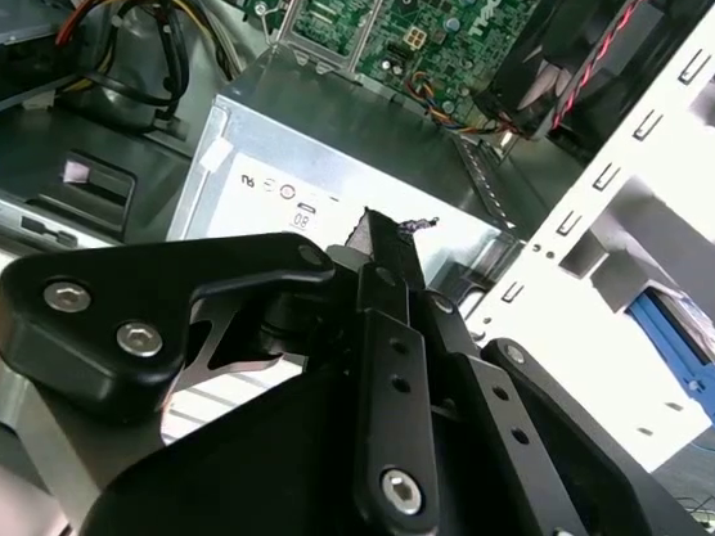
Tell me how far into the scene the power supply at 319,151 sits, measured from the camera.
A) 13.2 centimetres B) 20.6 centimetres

B

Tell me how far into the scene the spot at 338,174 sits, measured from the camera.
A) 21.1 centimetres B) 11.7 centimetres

A

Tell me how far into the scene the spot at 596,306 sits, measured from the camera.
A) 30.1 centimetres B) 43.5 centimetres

B

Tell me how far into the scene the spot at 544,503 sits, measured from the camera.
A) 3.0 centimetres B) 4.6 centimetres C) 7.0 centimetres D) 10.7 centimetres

C

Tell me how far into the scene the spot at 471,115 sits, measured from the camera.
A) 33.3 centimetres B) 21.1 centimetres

A

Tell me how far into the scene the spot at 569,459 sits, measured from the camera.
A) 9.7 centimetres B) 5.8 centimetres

A

